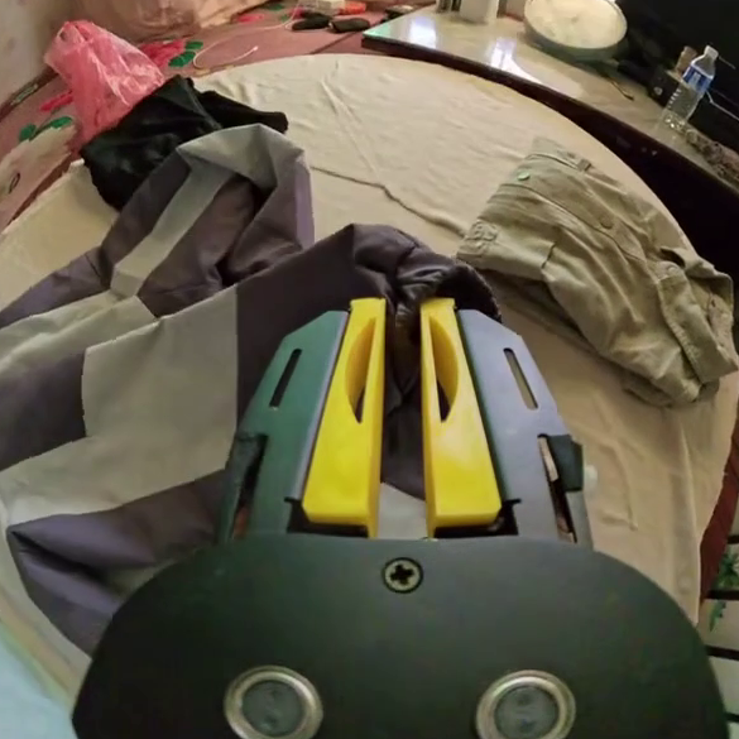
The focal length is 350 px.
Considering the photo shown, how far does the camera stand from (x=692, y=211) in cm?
62.7

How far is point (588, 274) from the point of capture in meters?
0.352

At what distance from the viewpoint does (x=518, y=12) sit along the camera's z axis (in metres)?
0.801

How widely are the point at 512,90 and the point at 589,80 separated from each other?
0.302 meters

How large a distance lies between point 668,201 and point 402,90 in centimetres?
76.3

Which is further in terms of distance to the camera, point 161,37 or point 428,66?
point 161,37

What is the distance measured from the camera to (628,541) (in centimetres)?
31.5

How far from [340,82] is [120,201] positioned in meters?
0.526

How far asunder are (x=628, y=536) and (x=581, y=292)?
0.290m

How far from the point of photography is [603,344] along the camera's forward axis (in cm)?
36.5

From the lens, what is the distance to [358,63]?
64.9 cm

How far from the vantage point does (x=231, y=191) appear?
37.7 centimetres

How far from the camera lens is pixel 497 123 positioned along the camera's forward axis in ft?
1.839

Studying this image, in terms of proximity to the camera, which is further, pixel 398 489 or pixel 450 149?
pixel 450 149

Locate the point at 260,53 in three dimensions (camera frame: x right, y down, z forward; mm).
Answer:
(-390, -1006, 826)

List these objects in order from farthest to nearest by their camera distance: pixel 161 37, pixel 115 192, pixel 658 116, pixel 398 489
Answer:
pixel 161 37 > pixel 658 116 > pixel 115 192 > pixel 398 489

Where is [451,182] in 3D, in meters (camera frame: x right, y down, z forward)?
(0.128, -0.292, 0.493)

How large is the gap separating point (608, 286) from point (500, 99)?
1.846 ft

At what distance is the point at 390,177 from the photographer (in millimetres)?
494

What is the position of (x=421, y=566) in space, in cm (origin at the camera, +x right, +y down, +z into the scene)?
(0.8, 3.2, 5.2)

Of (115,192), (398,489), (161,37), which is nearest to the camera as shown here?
(398,489)

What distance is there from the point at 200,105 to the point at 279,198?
0.432 metres
